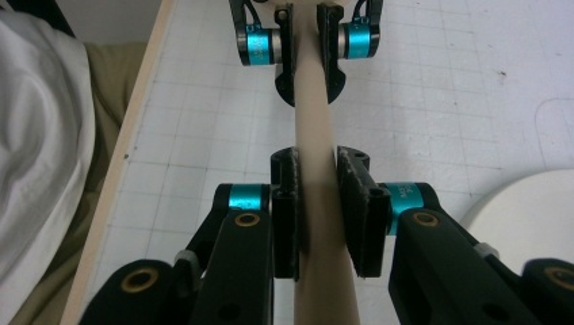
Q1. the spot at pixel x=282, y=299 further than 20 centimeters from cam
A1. No.

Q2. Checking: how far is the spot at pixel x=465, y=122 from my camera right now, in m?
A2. Around 0.205 meters.

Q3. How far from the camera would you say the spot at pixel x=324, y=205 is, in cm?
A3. Around 8.2 centimeters.

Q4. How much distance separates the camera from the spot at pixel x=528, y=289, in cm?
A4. Around 5.4 centimeters.

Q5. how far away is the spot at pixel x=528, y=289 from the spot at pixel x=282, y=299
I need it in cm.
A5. Around 12.3 centimeters.

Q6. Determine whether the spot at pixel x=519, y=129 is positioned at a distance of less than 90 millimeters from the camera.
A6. No.

